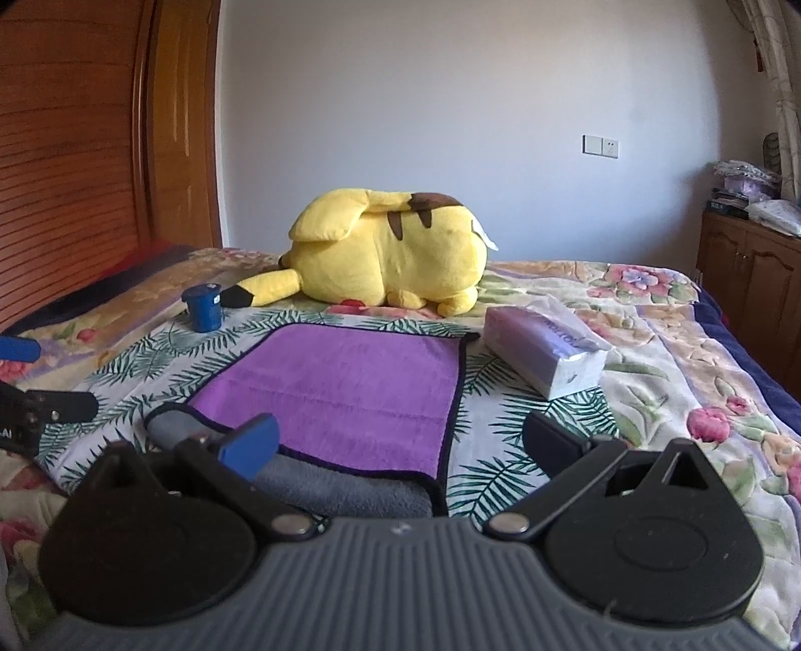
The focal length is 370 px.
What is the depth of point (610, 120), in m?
1.288
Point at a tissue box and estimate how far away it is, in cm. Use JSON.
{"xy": [540, 340], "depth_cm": 40.9}
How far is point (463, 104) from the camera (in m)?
1.427
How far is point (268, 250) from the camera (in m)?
1.938
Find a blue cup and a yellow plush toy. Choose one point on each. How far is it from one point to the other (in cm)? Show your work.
Blue cup: pixel (201, 299), depth ≈ 53.0 cm
Yellow plush toy: pixel (404, 249), depth ≈ 68.1 cm
Difference across the image ≈ 34.1 cm
Depth difference = 68.1 - 53.0 = 15.1 cm
Total distance = √(difference across the image² + depth difference²) = √(34.1² + 15.1²) = 37.3 cm
